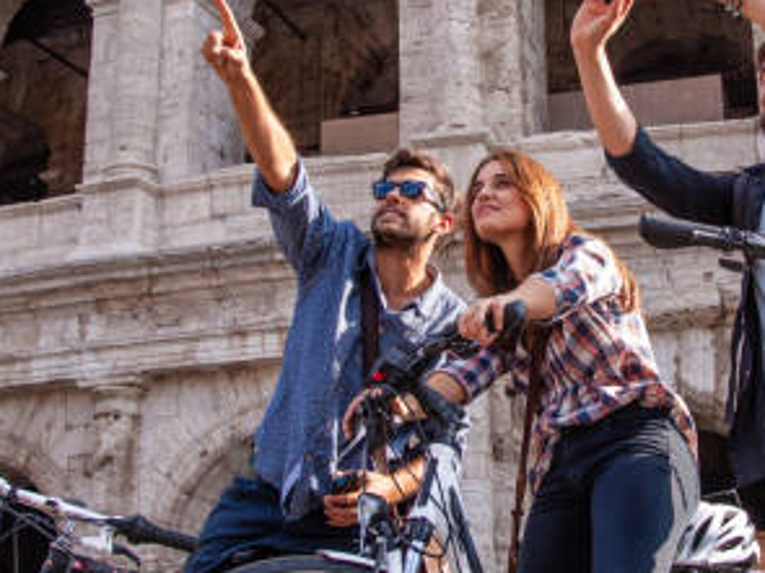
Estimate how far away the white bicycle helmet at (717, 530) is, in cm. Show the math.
Edges: (677, 548), (760, 548)
Real size: about 21.4 cm
Apparent size = 760 - 677 = 83 px
Focal length: about 1370 px
Depth = focal length * real size / apparent size = 1370 * 21.4 / 83 = 353.2 cm
